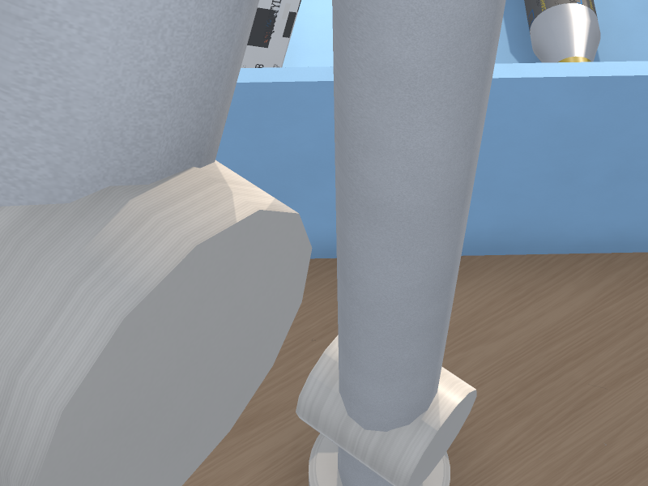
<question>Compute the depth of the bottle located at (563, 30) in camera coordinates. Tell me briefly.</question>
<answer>Looks like 72.9 centimetres.</answer>
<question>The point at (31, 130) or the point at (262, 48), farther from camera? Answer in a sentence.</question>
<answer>The point at (262, 48) is the farther one.</answer>
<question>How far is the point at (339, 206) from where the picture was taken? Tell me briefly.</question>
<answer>34.9 centimetres.</answer>
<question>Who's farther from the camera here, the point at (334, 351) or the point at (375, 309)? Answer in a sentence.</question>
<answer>The point at (334, 351) sits farther back.</answer>
